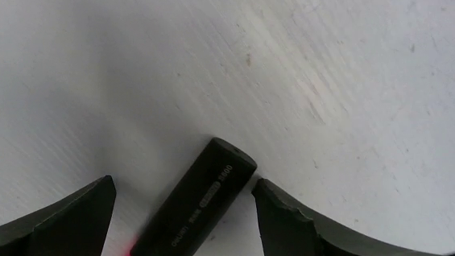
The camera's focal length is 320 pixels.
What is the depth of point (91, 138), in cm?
14.1
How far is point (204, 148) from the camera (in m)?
0.137
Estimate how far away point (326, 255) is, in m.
0.072
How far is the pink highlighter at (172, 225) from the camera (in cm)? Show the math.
Physical size: about 2.5 cm
Edge pixels: (156, 213), (199, 245)
Size in pixels = sqrt((199 - 156)^2 + (245 - 213)^2) = 54 px
Distance = focal length * physical size / size in pixels = 320 * 2.5 / 54 = 14.8 cm
